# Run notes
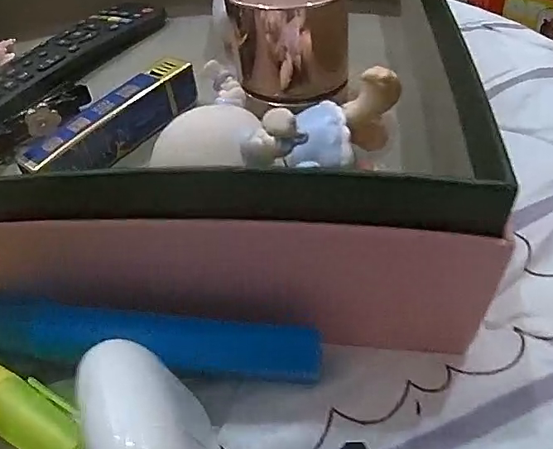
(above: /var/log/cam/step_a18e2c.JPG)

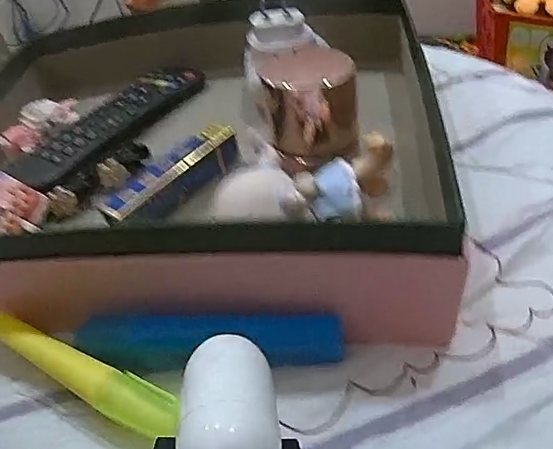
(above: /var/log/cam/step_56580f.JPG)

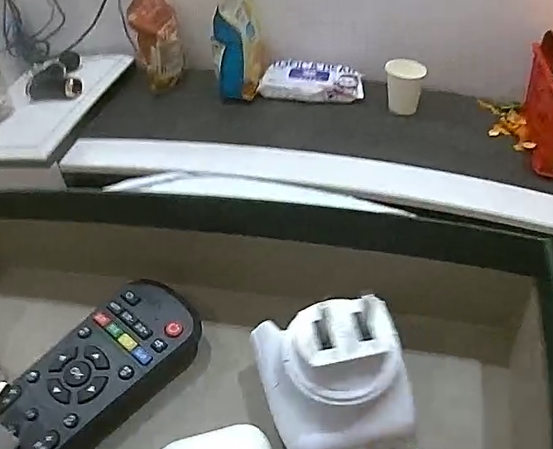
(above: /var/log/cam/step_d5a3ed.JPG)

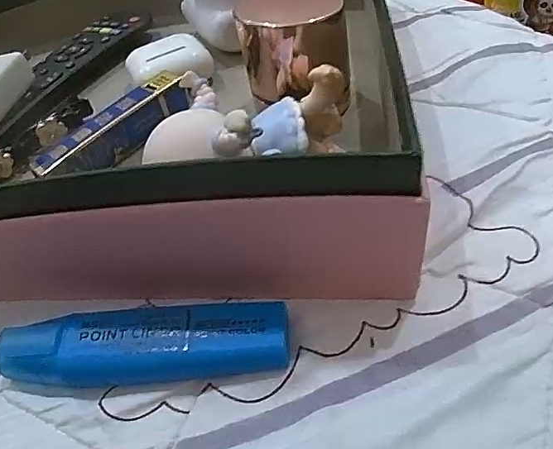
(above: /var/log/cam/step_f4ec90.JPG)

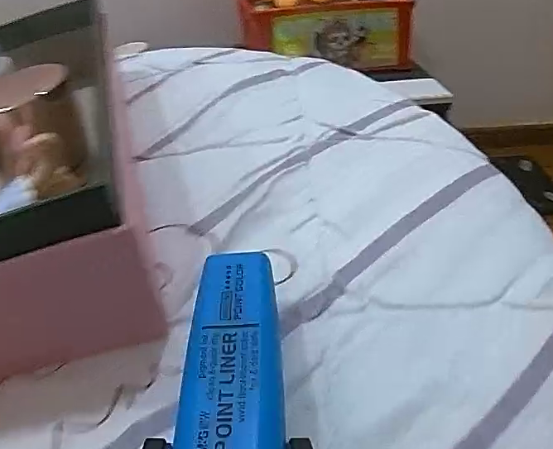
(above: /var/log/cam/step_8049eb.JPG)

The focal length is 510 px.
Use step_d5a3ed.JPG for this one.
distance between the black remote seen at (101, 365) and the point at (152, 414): 2.9 cm
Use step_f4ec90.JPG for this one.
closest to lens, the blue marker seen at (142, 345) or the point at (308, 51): the blue marker seen at (142, 345)
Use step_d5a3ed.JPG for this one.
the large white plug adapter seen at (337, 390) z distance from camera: 15.0 cm
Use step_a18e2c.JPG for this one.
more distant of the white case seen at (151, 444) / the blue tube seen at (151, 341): the blue tube
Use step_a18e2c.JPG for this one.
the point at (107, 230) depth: 11.3 cm
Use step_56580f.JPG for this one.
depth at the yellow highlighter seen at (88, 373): 16.8 cm
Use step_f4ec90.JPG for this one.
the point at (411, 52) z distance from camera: 26.6 cm
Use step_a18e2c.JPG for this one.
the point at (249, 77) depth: 19.5 cm
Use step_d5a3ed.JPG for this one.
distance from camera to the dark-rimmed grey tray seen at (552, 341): 15.6 cm
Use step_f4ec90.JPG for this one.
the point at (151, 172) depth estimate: 13.6 cm
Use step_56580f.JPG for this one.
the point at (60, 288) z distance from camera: 18.7 cm
